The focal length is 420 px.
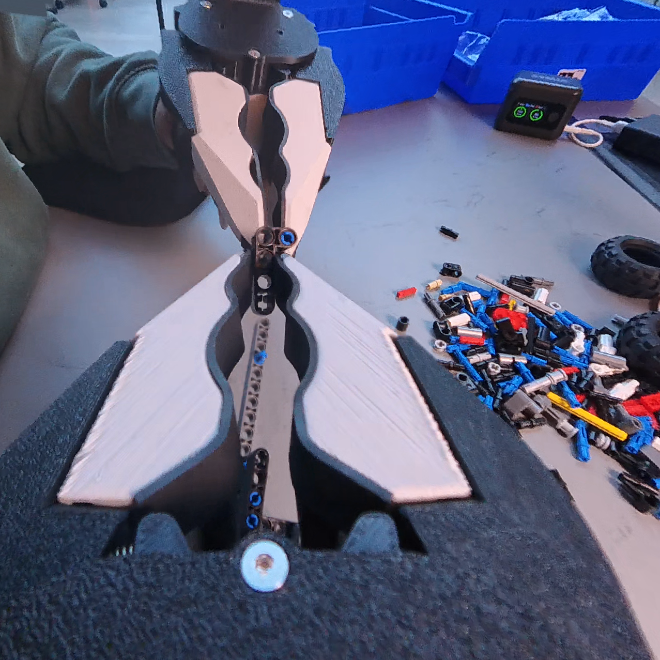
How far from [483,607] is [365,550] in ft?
0.05

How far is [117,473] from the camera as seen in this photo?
6.4 centimetres

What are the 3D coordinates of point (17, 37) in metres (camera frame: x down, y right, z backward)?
(-0.239, -0.254, -0.287)

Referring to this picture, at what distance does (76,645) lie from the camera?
0.04m

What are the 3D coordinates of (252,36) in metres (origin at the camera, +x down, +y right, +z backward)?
(-0.148, -0.039, -0.194)

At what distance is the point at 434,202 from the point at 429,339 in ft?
0.59

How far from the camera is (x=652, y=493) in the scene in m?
0.24

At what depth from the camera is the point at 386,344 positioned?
0.10m

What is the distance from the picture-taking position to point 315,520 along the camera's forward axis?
20.4 centimetres

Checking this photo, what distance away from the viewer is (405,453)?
2.94 inches

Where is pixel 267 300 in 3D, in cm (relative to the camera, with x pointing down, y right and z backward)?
(-1.1, -2.3, -14.7)

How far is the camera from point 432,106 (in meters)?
0.58

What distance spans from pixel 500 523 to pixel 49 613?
60mm

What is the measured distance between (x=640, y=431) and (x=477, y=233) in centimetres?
19.3

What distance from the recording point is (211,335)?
9.3cm

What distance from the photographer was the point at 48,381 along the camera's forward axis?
23.0cm

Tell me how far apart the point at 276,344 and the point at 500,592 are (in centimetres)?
22.6

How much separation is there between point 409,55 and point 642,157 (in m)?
0.29
